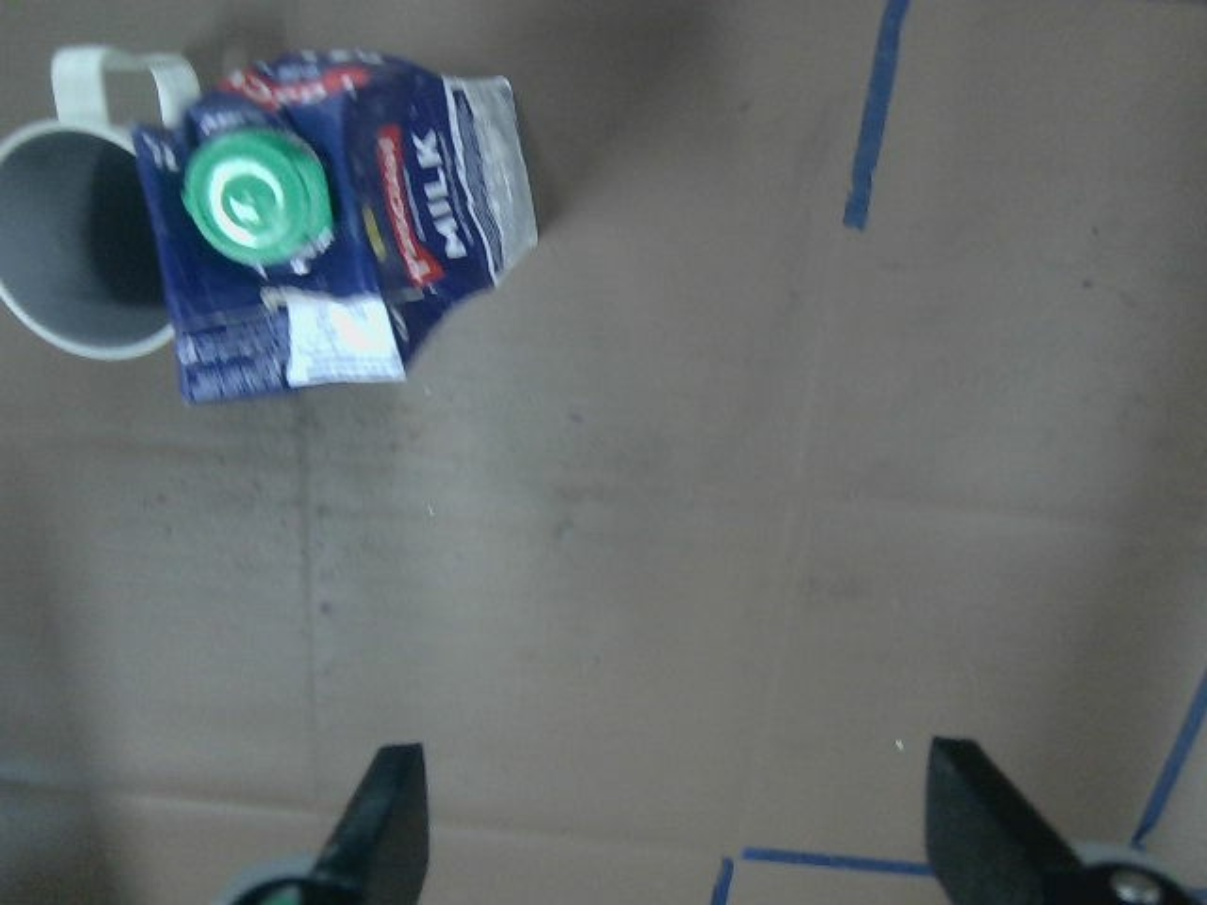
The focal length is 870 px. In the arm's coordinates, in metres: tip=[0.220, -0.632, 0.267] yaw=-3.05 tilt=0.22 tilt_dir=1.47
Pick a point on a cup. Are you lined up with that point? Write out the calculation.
Cup: pixel (82, 283)
Where the gripper would land: (656, 399)
Error right in the picture ≈ -0.234 m
Error up in the picture ≈ 0.066 m
Picture right, in the arm's axes = (cos(yaw), sin(yaw)) = (cos(-3.05), sin(-3.05)) = (-0.996, -0.091)
Picture up, in the arm's axes = (-sin(yaw), cos(yaw)) = (0.091, -0.996)
Move = error right × picture right + error up × picture up = -0.234 × (-0.996, -0.091) + 0.066 × (0.091, -0.996) = (0.239, -0.044) m
New position = tip + move = (0.220, -0.632) + (0.239, -0.044) = (0.459, -0.676) m
Distance to move = √(0.239² + (-0.044)²) = 0.243 m
Lined up (within 0.02 m)? 0.243 ≥ 0.02, so no
